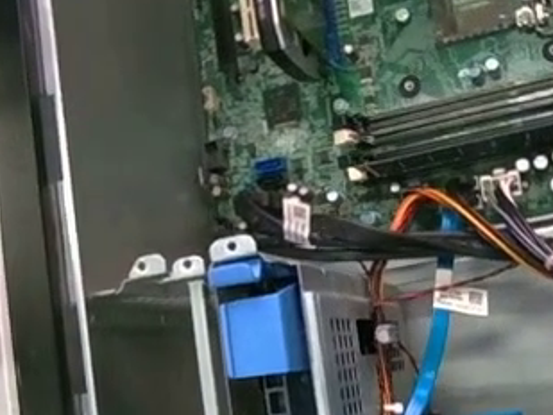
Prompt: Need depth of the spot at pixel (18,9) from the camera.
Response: 0.279 meters

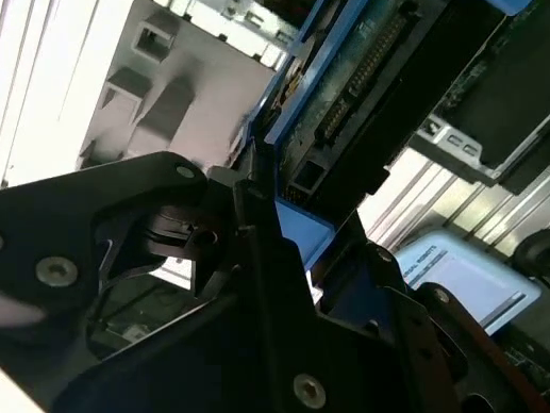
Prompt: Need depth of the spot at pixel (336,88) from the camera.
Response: 0.123 meters

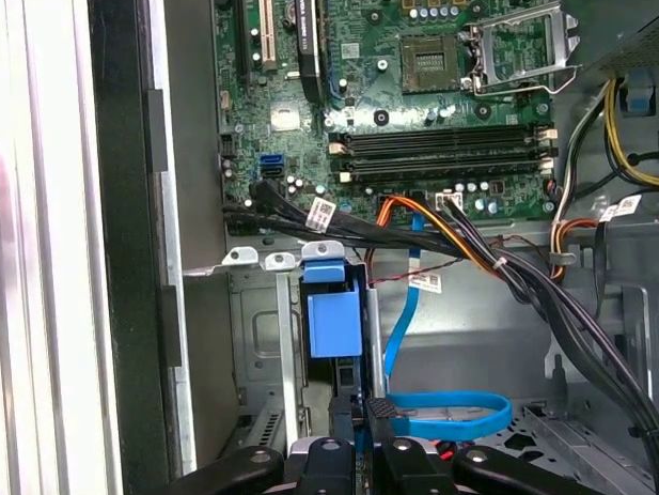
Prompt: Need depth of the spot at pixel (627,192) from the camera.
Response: 0.314 meters

